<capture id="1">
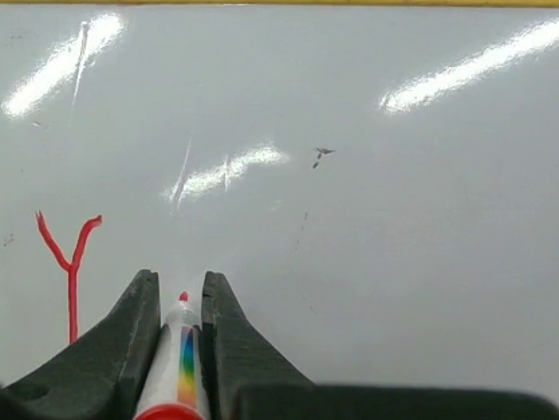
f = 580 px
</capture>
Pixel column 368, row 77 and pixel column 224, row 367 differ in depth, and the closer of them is pixel column 224, row 367.
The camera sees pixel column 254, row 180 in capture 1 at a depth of 18.0 centimetres.
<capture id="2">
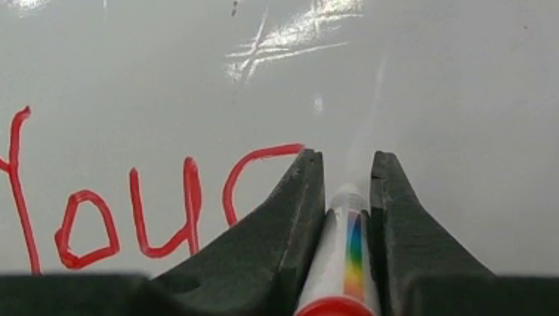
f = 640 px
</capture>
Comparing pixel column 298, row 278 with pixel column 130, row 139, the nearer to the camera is pixel column 298, row 278.
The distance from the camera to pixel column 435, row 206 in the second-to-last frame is 17.8 centimetres.
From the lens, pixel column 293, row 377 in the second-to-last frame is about 8.2 centimetres away.
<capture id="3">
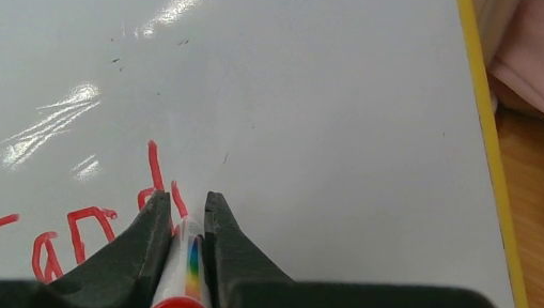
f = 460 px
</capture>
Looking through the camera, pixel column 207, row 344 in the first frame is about 9.8 centimetres away.
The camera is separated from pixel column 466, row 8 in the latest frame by 19.3 centimetres.
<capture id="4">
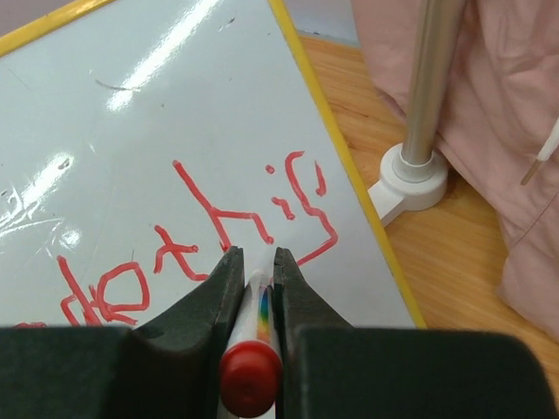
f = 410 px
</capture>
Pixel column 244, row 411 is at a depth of 7.5 centimetres.
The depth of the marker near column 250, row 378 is 7.2 centimetres.
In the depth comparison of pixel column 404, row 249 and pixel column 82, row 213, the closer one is pixel column 82, row 213.
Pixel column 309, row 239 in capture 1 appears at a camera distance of 18.2 centimetres.
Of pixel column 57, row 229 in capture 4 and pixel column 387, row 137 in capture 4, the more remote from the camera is pixel column 387, row 137 in capture 4.
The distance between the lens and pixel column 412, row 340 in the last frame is 3.5 centimetres.
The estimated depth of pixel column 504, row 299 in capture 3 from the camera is 22.8 centimetres.
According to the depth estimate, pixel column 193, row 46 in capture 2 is 18.9 centimetres from the camera.
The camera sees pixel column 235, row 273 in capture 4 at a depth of 11.7 centimetres.
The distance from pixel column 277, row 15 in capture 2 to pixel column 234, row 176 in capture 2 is 5.1 centimetres.
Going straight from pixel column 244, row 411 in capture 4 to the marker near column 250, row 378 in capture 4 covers 0.8 centimetres.
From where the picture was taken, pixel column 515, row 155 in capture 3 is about 37.4 centimetres away.
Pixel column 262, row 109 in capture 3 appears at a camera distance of 18.5 centimetres.
